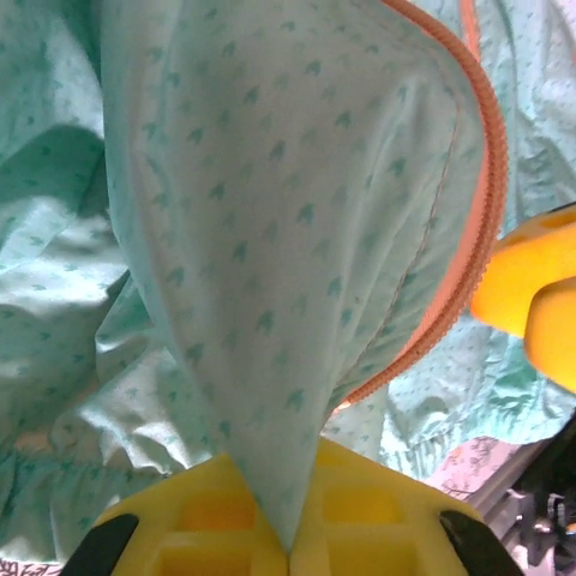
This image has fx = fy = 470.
The jacket at 255,240 lies at roughly 7 cm from the camera.
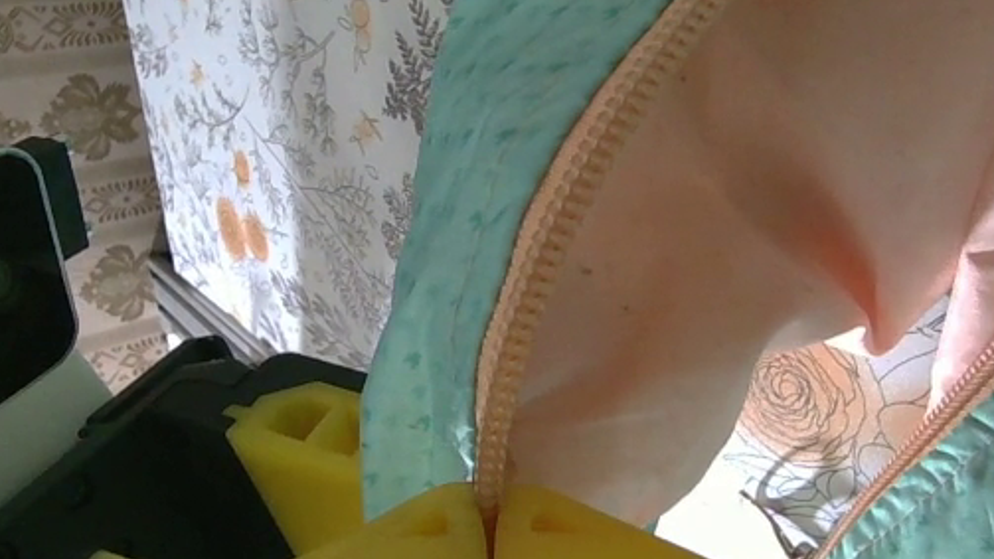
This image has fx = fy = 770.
The unjoined zipper at 627,123 lies at roughly 7 cm from the camera.
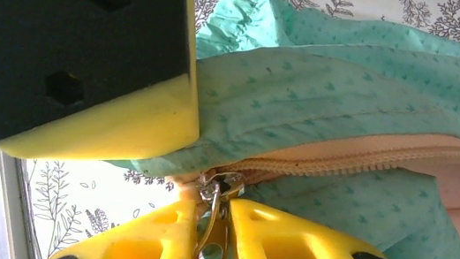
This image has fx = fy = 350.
The peach zipper teeth at 349,157 lies at roughly 10 cm from the camera.
